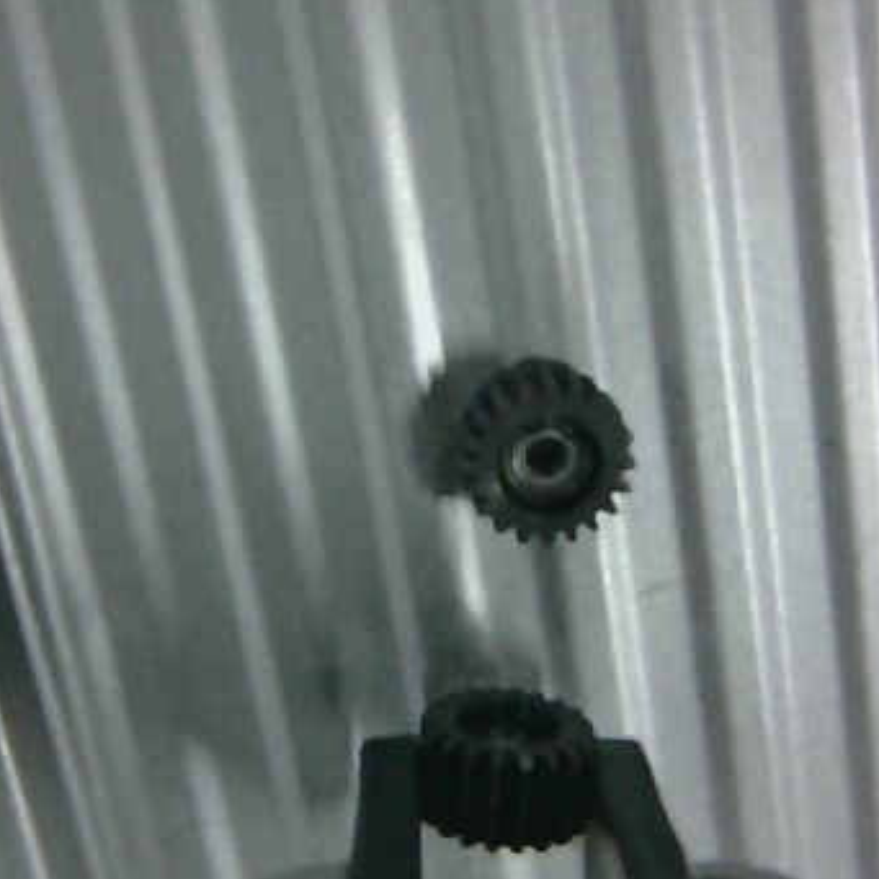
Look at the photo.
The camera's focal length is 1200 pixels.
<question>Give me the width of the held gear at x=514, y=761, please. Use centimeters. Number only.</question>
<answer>2.2</answer>
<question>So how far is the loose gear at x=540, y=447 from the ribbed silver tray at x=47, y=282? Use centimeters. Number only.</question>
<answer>6.5</answer>
